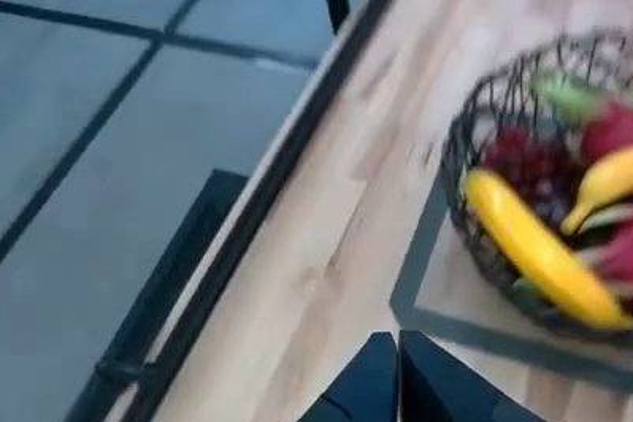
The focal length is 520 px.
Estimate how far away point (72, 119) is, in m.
2.103
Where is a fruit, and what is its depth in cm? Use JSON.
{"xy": [560, 276], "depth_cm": 39.5}
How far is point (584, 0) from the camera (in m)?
0.671
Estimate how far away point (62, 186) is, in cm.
193.3
